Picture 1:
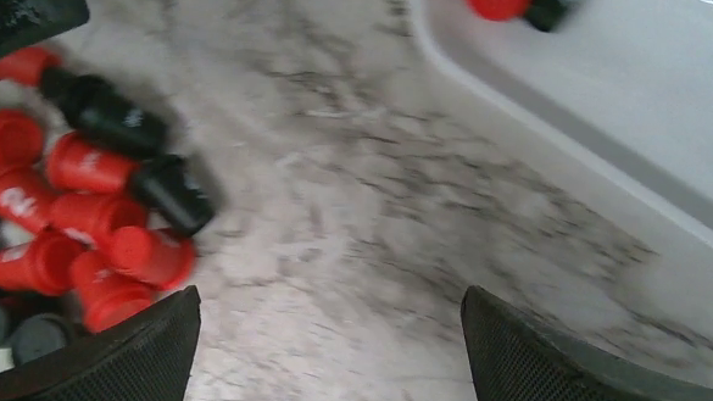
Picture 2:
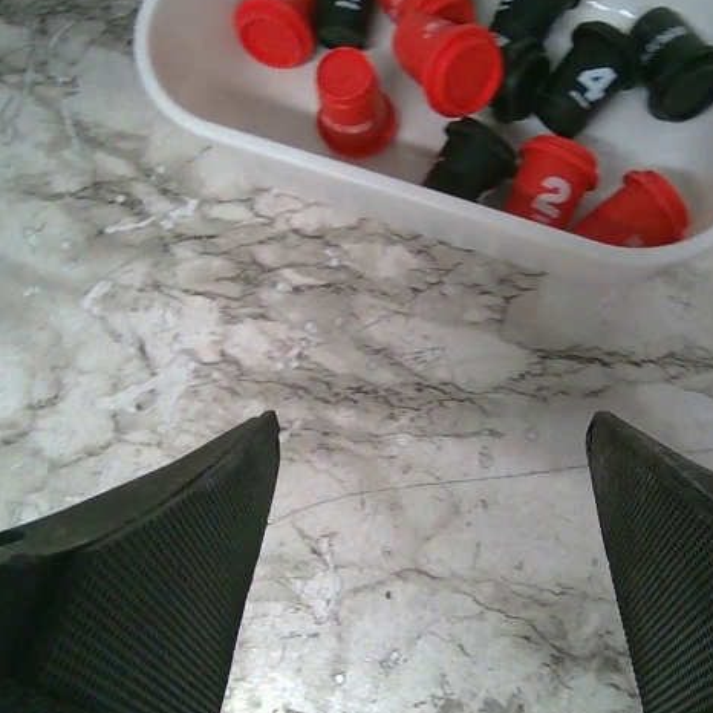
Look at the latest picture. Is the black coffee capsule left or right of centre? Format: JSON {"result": "right"}
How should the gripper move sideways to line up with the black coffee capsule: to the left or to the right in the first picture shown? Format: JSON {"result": "left"}
